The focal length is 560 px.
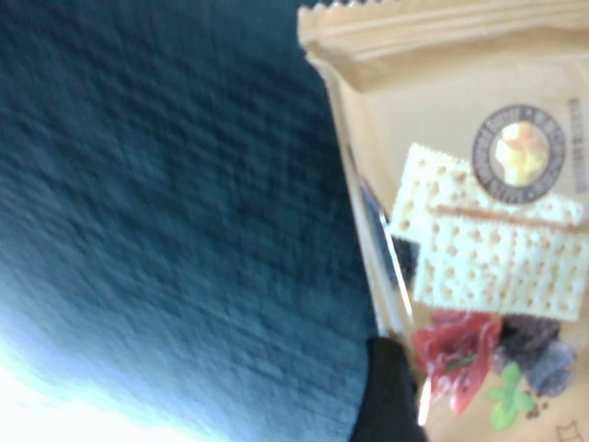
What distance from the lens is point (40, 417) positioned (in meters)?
0.178

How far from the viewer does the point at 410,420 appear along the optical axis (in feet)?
0.279

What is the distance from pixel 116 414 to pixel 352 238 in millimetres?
94

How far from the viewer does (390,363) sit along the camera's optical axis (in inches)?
4.03

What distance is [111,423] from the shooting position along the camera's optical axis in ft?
0.588

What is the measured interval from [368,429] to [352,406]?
0.104 metres

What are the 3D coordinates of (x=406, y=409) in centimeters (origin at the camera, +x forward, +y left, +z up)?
(8.8, -1.8, -2.8)

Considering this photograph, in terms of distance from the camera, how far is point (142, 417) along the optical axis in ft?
0.588

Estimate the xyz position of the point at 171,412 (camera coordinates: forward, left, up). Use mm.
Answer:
(179, 39, -57)

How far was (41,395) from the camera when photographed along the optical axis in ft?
0.582

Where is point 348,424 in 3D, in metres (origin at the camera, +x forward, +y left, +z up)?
(0.183, -0.018, -0.062)

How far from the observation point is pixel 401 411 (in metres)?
0.087

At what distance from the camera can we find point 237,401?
0.180 meters

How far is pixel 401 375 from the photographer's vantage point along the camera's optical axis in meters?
0.099
